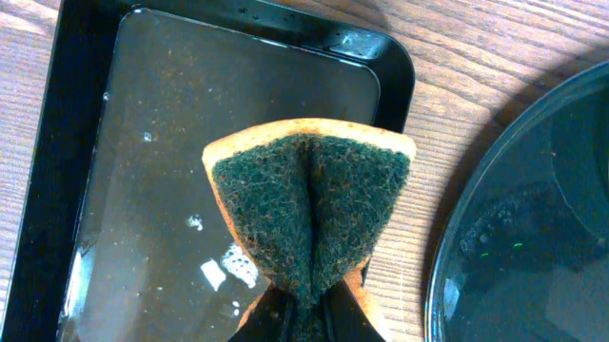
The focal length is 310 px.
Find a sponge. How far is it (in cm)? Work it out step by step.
Location: (307, 175)
Edges: (246, 252), (414, 144)
Size in the image = sqrt((414 - 246)^2 + (252 - 144)^2) = 200 px
True size ≈ 4.9 cm
Depth = focal length * true size / size in the image = 310 * 4.9 / 200 = 7.6 cm
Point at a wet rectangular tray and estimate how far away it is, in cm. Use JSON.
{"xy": [178, 71], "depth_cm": 19.5}
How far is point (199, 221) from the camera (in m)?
0.205
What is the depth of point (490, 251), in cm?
22.5
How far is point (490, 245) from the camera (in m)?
0.224
